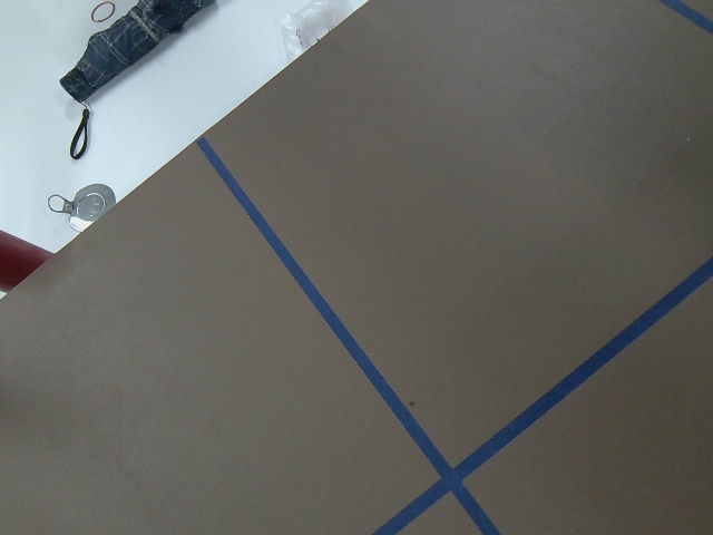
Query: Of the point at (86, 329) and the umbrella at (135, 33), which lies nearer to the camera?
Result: the point at (86, 329)
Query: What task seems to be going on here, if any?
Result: No clear task is under way.
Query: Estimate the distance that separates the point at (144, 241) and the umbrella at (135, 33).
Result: 0.365 meters
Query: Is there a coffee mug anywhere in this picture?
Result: No, there isn't one.
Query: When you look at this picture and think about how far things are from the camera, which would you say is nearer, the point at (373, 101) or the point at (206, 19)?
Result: the point at (373, 101)
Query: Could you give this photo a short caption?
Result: Brown board with crossing blue lines
